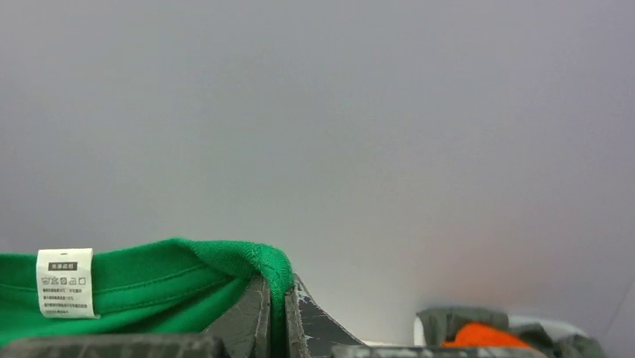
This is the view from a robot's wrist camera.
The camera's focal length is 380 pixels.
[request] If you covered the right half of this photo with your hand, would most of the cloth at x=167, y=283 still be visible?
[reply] yes
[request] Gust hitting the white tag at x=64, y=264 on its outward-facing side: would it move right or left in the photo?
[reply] right
